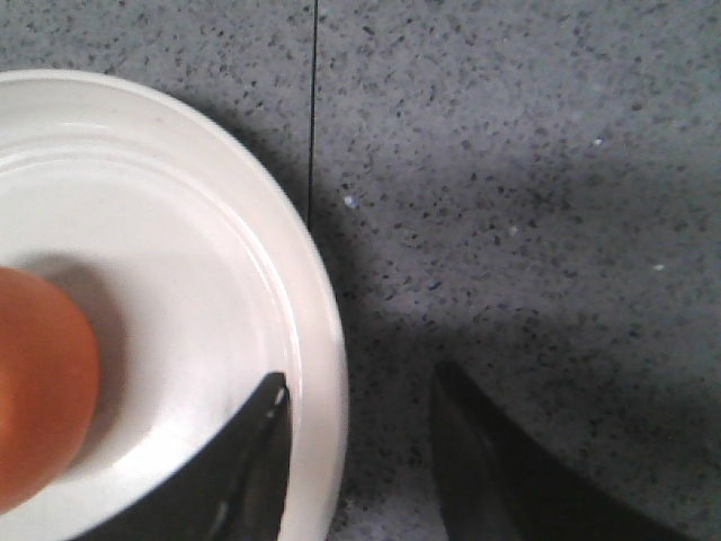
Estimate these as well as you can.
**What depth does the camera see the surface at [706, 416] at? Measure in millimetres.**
The camera is 169mm from the surface at [706, 416].

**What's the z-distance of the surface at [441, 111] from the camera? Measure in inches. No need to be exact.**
Close to 8in.

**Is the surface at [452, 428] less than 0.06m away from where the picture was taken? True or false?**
false

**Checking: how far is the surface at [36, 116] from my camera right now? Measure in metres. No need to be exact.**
Maybe 0.19m.

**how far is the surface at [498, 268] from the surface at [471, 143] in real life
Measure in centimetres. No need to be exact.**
Roughly 4cm.

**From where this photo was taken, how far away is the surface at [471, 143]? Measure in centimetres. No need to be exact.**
Depth: 19cm.

